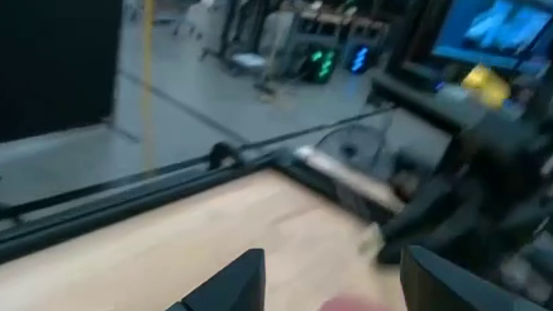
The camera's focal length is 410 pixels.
What's the depth of the spot at [219, 49] in this frame?
a) 524.2 centimetres
b) 1588.1 centimetres
c) 912.4 centimetres
d) 2764.2 centimetres
a

Checking: how far is the spot at [280, 71] from my camera right now?
a) 341.8 centimetres
b) 223.7 centimetres
c) 522.2 centimetres
c

Check: the spot at [167, 223] nearer than 100 centimetres to camera?
a) Yes
b) No
a

Report the depth value at the spot at [53, 304].
a) 77.9 centimetres
b) 38.3 centimetres
c) 322.3 centimetres
d) 158.4 centimetres
b

